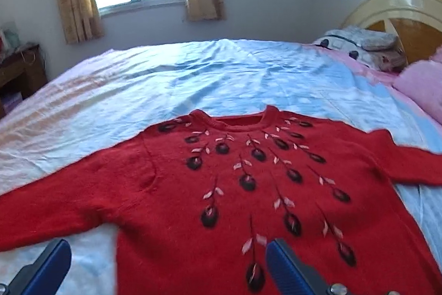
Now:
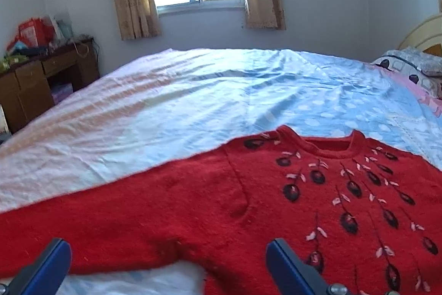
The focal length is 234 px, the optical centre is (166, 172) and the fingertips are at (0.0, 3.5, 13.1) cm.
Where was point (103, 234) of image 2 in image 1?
[46, 212]
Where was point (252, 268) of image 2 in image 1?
[153, 221]
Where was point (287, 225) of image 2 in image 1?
[186, 188]
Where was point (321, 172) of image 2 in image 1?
[226, 144]
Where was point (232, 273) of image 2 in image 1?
[136, 226]
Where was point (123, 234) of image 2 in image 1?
[60, 210]
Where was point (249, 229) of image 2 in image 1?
[154, 194]
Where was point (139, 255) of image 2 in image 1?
[71, 223]
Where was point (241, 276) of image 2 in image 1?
[143, 227]
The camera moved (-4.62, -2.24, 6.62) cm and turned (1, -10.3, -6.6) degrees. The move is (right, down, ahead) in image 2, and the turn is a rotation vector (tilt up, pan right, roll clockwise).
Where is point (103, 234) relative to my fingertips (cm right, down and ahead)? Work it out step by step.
In image 1: (46, 212)
Lens distortion: large, but it mostly cancels out here
With the camera's turn undone = (46, 212) rotated by (-1, 10.3, 6.6) degrees = (91, 202)
Disparity in y = 202 − 234 = -32 px
Pixels from centre = 202 − 172 = 30 px
Depth = (focal length × move down − pixels from centre × move ahead) ÷ disparity = (234 × (-2.24) − 30 × 6.62) ÷ (-32) = (-524.16 − 198.6) ÷ (-32) = -722.76 ÷ (-32) = 22.6 cm
Right of the camera ≈ -6.4 cm
Down from the camera ≈ 6.3 cm
Offset = (right, down, depth) − fingertips = (-6.4, 6.3, 22.6) − (0.0, 3.5, 13.1) = (-6.4, 2.8, 9.5) cm
Would the fingertips close on that exact spot? no
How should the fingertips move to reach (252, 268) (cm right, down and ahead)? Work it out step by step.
In image 1: (153, 221)
Lens distortion: too large to triangulate
Depth ≈ 16.8 cm
Right of the camera ≈ 6.9 cm
Down from the camera ≈ 7.7 cm
Offset = (right, down, depth) − fingertips = (6.9, 7.7, 16.8) − (0.0, 3.5, 13.1) = (6.9, 4.2, 3.7) cm
Would the fingertips close on that exact spot? no
